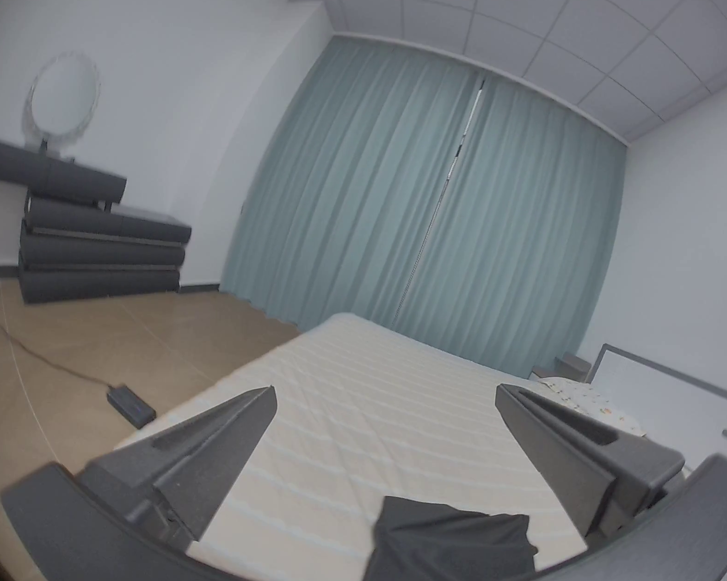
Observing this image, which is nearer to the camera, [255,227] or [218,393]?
[218,393]

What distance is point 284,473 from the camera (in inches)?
14.25

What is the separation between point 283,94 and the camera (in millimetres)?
1737

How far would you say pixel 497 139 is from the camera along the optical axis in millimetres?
1606

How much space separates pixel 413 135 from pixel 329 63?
4.020 ft

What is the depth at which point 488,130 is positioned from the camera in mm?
1612

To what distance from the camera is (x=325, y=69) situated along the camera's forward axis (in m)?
1.79

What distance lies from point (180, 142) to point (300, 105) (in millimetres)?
1127

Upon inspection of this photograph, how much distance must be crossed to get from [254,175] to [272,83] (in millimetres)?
831

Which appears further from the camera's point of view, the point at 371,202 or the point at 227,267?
the point at 227,267

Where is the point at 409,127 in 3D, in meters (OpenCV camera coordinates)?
(0.364, -1.360, 1.723)

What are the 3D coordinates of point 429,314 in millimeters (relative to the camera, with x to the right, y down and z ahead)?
(515, 196, 1841)

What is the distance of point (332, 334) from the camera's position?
1135mm

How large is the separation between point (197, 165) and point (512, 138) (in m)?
2.64

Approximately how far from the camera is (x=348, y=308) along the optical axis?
6.367ft

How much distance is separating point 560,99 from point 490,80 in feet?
2.37

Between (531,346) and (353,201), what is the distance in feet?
6.32

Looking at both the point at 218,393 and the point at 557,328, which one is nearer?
the point at 218,393

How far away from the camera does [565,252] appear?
5.217 ft

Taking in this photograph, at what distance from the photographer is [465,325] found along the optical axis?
5.902 ft

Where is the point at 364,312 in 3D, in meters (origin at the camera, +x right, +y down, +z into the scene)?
(0.004, 0.177, 1.921)
